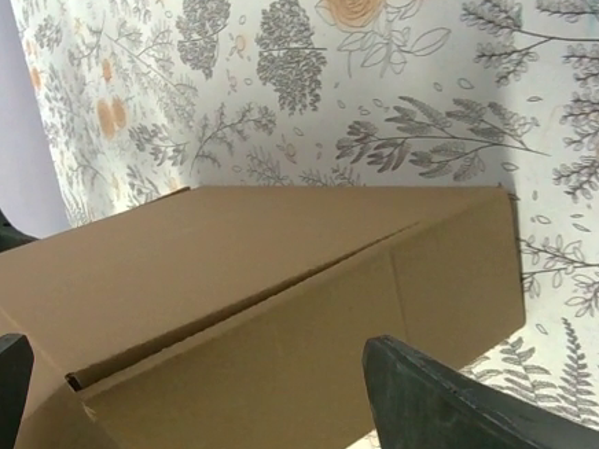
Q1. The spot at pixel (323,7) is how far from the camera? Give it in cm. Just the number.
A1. 30.0

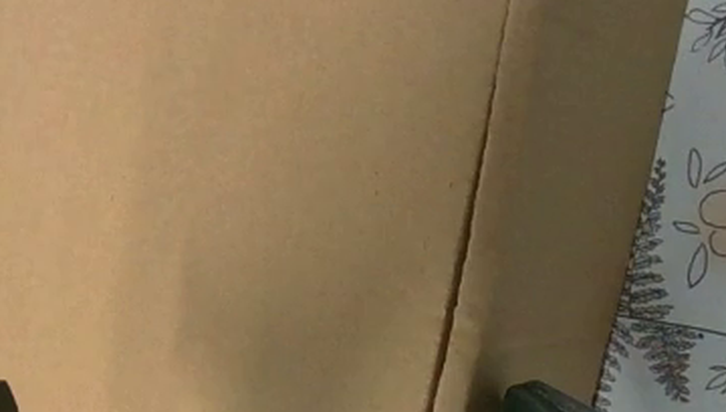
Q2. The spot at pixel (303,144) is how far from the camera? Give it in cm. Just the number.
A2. 16.0

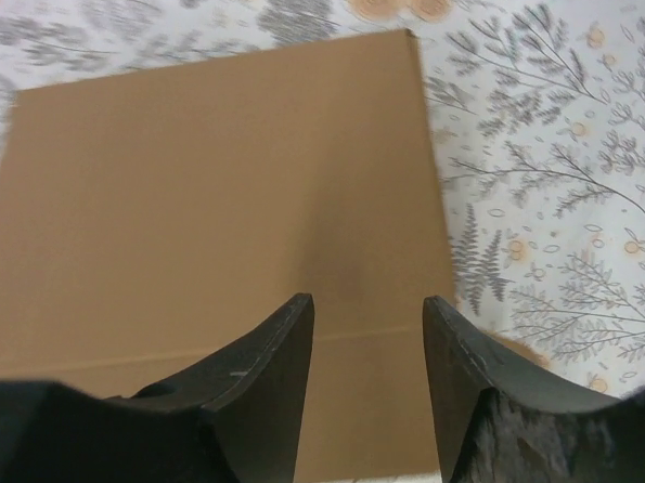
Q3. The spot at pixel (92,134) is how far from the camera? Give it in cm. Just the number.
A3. 28.2

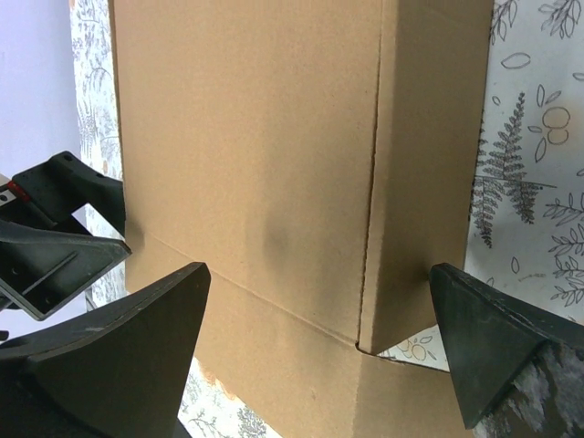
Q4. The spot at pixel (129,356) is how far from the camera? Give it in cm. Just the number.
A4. 9.2

